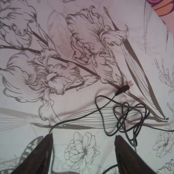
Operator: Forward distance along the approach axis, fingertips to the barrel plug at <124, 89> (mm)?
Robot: approx. 74 millimetres
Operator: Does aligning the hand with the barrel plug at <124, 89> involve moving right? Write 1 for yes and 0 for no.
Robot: 1
